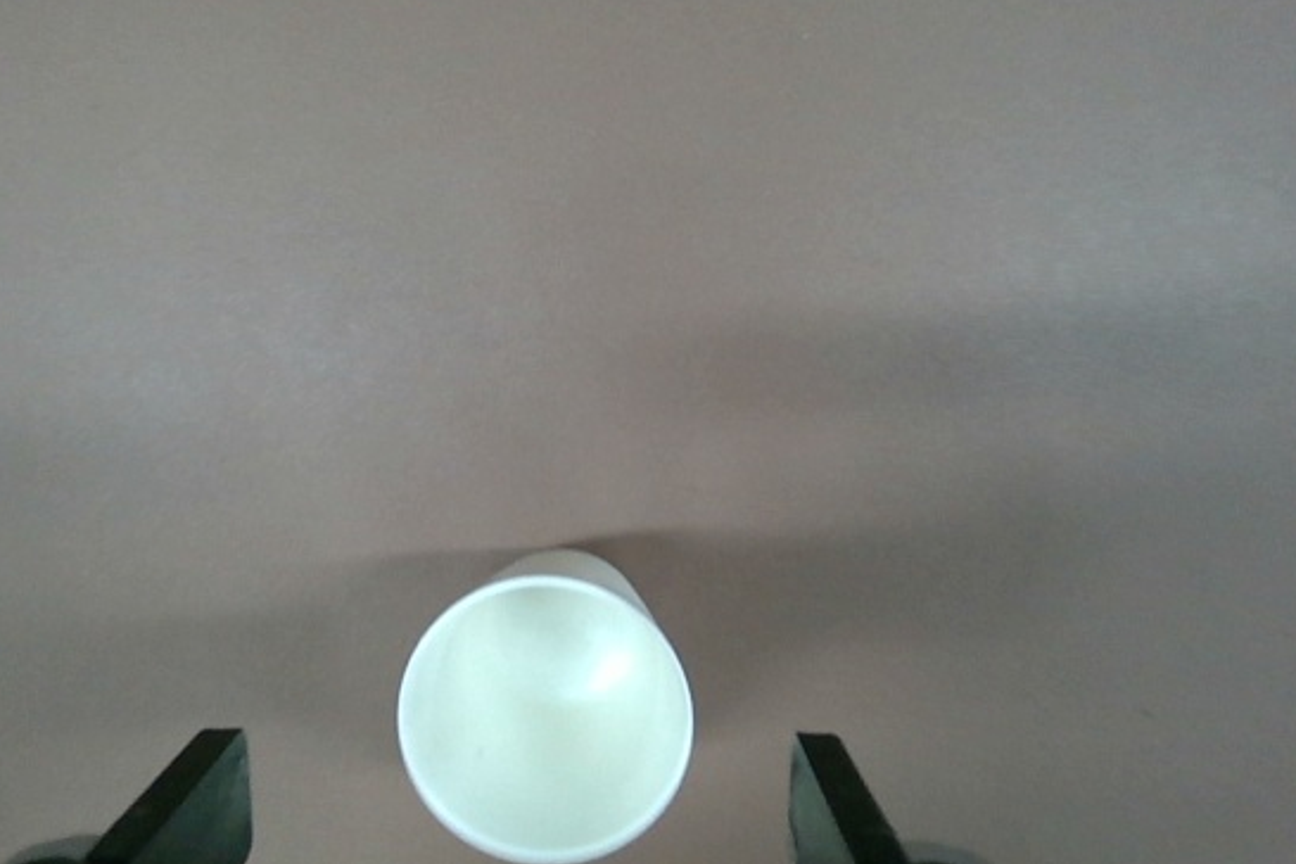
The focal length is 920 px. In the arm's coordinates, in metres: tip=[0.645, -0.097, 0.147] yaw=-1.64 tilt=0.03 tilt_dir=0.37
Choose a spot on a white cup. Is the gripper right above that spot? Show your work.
White cup: pixel (547, 696)
Spot straight below the gripper: (554, 591)
Offset right in the image ≈ -0.004 m
Offset up in the image ≈ -0.037 m
Image right, in the arm's axes = (cos(yaw), sin(yaw)) = (cos(-1.64), sin(-1.64)) = (-0.069, -0.998)
Image up, in the arm's axes = (-sin(yaw), cos(yaw)) = (0.998, -0.069)
Move = offset right × image right + offset up × image up = -0.004 × (-0.069, -0.998) + (-0.037) × (0.998, -0.069) = (-0.037, 0.007) m
Target = tip + move = (0.645, -0.097) + (-0.037, 0.007) = (0.608, -0.090) m
Distance to move = √((-0.037)² + 0.007²) = 0.038 m
Lined up (within 0.02 m)? 0.038 ≥ 0.02, so no
